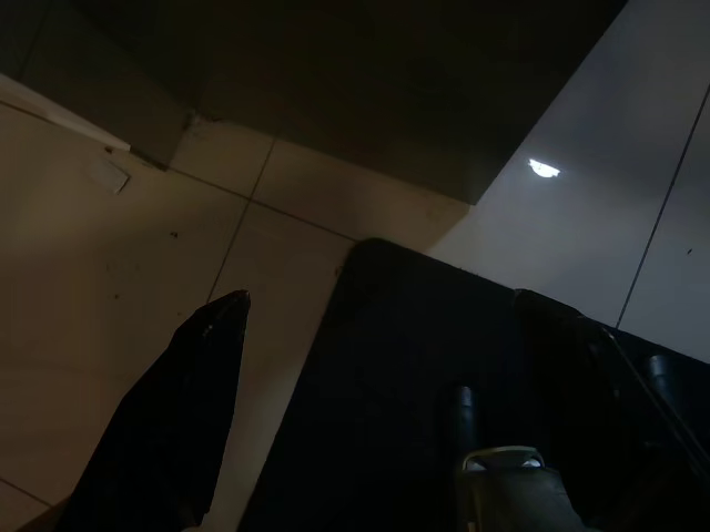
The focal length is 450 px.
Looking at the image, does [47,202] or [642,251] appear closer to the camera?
[642,251]

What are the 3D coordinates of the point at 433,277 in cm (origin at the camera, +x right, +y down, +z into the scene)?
(12.0, 1.6, 69.1)

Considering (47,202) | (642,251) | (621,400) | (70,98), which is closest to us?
(621,400)

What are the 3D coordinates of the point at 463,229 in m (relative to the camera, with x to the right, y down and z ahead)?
(0.167, -0.058, 0.691)

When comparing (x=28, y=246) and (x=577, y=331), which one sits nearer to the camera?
(x=577, y=331)

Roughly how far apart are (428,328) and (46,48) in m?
0.59

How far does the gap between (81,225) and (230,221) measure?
291mm

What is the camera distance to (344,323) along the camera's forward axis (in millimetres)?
706

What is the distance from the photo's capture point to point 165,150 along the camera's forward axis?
0.74 m

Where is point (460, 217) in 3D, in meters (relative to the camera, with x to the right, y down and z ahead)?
(0.164, -0.077, 0.693)

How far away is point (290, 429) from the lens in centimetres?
70.3

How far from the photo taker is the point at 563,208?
0.68 m

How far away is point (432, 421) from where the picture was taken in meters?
0.67

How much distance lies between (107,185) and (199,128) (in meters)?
0.20

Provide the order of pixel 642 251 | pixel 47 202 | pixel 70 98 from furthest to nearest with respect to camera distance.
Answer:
pixel 47 202, pixel 642 251, pixel 70 98

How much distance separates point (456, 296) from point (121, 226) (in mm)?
591

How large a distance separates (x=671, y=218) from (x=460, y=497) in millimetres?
561

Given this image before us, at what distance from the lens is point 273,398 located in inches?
28.02

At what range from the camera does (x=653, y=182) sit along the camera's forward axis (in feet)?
2.20

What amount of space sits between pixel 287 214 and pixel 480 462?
1.628ft

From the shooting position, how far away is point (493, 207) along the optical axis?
688 millimetres

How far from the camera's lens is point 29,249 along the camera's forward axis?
820mm
